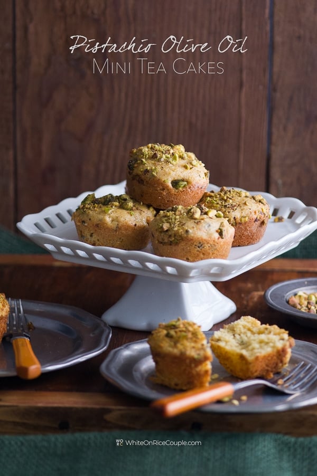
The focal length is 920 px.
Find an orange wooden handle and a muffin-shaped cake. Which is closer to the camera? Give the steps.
Orange wooden handle: at (192, 399), depth ~ 59.3 cm
Muffin-shaped cake: at (190, 234), depth ~ 71.5 cm
Compare the depths: 59.3 < 71.5
Answer: orange wooden handle
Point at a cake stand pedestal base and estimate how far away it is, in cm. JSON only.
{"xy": [168, 305], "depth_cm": 77.6}
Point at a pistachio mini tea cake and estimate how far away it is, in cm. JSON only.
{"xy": [252, 348], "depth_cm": 65.8}
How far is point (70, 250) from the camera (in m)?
0.75
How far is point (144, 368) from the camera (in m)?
0.66
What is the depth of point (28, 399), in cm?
64.7
